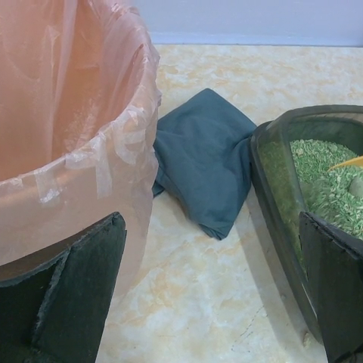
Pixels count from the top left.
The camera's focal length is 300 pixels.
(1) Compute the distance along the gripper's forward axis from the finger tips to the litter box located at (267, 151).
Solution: 218 millimeters
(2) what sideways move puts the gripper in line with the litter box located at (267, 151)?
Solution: right 77 millimeters
